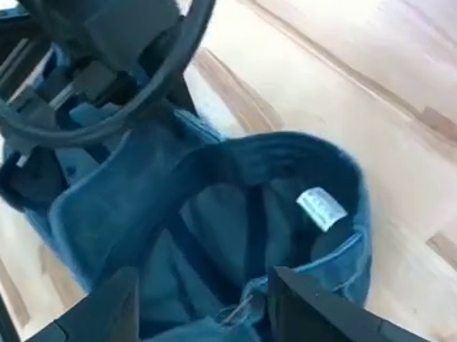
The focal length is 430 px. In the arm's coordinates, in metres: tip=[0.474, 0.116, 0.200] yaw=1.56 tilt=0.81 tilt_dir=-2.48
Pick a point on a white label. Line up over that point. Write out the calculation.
White label: at (321, 208)
Going straight down, the gripper lands at: (360, 312)
Gap right in the picture ≈ -0.010 m
Gap up in the picture ≈ 0.062 m
Picture right, in the arm's axes = (cos(yaw), sin(yaw)) = (cos(1.56), sin(1.56)) = (0.011, 1.000)
Picture up, in the arm's axes = (-sin(yaw), cos(yaw)) = (-1.000, 0.011)
Move = gap right × picture right + gap up × picture up = -0.010 × (0.011, 1.000) + 0.062 × (-1.000, 0.011) = (-0.062, -0.009) m
New position = tip + move = (0.474, 0.116) + (-0.062, -0.009) = (0.412, 0.107) m
Distance to move = √((-0.062)² + (-0.009)²) = 0.063 m
Lined up already (within 0.02 m)? 0.063 ≥ 0.02, so no
